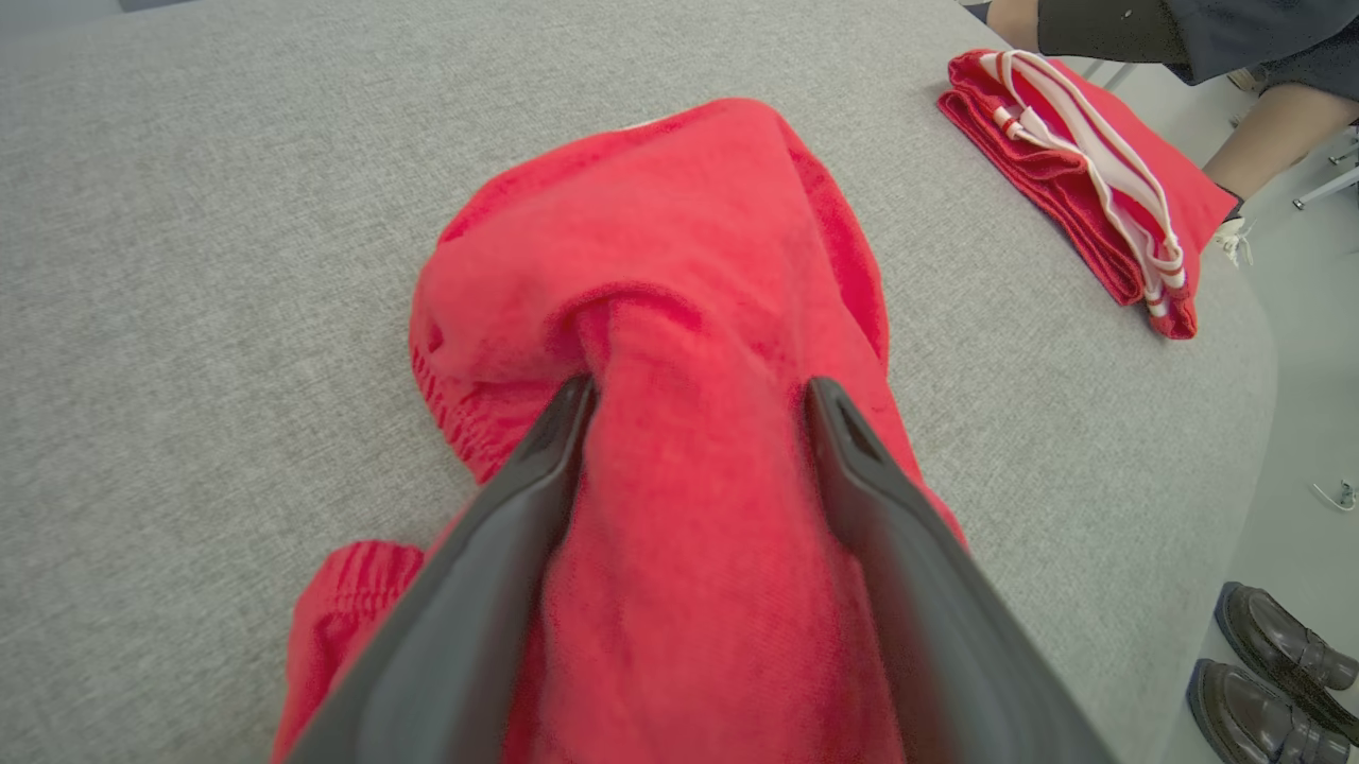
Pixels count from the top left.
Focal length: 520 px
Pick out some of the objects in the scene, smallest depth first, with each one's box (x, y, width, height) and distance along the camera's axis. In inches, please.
folded red cloth bag: [274, 100, 650, 664]; 2.8 in
folded red cloth bag: [939, 50, 296, 288]; 10.1 in

